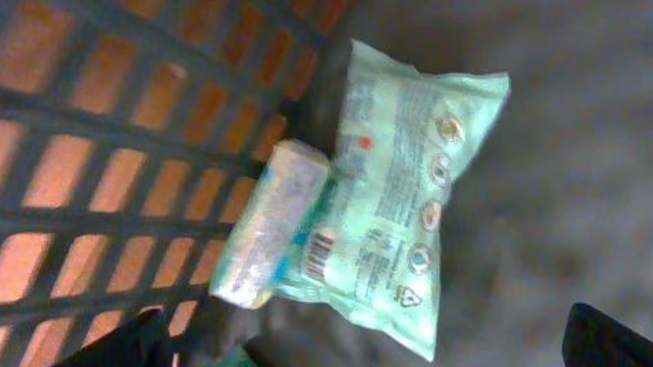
(1) Less than 30 centimetres from the camera: is that where pixel (529, 167) is? True or false?
Solution: True.
(2) Less than 20 centimetres from the camera: is that where pixel (22, 122) is? True or false?
Solution: True.
(3) Less than 10 centimetres from the camera: is that where pixel (274, 101) is? True or false?
Solution: False.
(4) Less than 40 centimetres from the camera: is that where pixel (470, 342) is? True or false?
Solution: True.
(5) Less than 12 centimetres from the camera: is that where pixel (504, 340) is? True or false?
Solution: False.
(6) Less than 30 centimetres from the camera: is that where pixel (15, 117) is? True or false?
Solution: True.
(7) How far from the camera would you say pixel (626, 71) is?
Solution: 18.4 centimetres.
